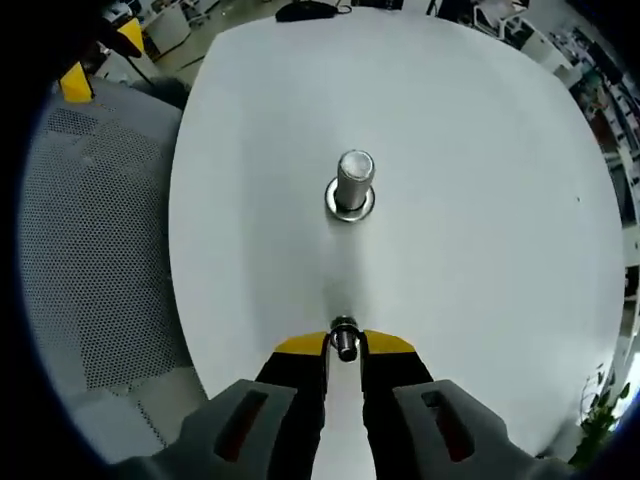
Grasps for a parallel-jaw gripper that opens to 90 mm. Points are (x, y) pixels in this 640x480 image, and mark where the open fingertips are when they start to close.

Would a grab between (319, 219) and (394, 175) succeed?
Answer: Yes

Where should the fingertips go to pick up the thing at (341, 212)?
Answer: [[339, 145], [365, 235]]

